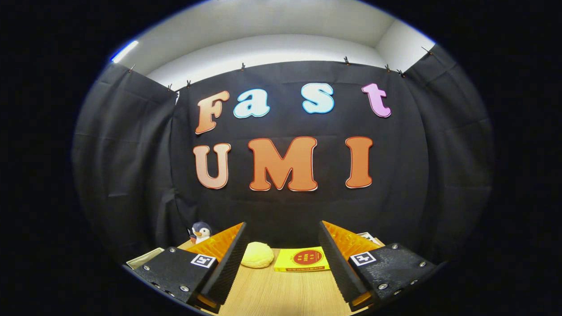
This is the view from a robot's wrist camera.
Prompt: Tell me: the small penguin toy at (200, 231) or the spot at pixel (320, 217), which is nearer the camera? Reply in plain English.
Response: Should be the small penguin toy at (200, 231).

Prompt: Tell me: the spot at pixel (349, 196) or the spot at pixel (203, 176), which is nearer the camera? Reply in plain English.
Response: Should be the spot at pixel (349, 196).

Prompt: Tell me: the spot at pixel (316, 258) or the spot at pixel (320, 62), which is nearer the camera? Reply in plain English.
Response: Should be the spot at pixel (316, 258).

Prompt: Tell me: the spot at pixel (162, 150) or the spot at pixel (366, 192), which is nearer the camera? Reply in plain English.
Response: Should be the spot at pixel (366, 192).

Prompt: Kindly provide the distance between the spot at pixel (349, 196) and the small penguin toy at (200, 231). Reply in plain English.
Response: Around 790 mm, point to point.

